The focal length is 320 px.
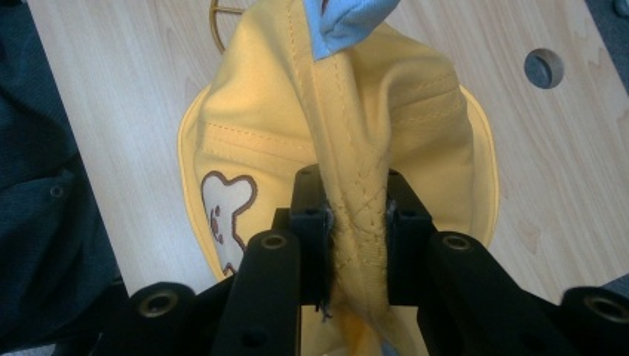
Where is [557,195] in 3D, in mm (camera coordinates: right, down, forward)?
(281, 20, 369)

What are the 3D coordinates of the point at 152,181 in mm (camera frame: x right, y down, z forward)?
(-167, 4, 331)

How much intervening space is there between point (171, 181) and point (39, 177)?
5.61 inches

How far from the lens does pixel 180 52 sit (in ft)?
1.129

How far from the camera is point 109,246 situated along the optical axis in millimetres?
380

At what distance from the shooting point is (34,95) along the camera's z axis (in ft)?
1.154

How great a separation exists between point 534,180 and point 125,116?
457 millimetres

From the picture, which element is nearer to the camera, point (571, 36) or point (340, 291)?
point (340, 291)

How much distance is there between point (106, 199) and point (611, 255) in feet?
1.838

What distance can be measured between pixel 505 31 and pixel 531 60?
4.6cm

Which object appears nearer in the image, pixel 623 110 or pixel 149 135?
pixel 149 135

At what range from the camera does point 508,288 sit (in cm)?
5.8

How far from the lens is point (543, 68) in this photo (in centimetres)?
38.1

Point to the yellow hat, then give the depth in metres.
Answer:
(349, 149), 0.084 metres

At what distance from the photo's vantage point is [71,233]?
353mm

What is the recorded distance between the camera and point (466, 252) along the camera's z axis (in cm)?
6.9

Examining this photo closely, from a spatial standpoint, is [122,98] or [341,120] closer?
[341,120]

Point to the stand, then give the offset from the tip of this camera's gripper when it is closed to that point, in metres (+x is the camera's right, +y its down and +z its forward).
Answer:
[215, 18], offset (-0.116, -0.181, 0.238)

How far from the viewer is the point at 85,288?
1.283ft
